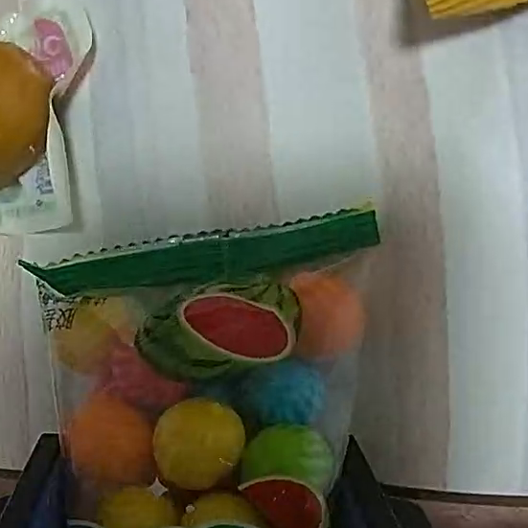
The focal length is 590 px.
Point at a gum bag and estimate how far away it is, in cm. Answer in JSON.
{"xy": [210, 414], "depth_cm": 9.6}
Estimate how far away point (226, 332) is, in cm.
9.8
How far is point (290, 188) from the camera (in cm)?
13.5
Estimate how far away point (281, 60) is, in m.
0.14
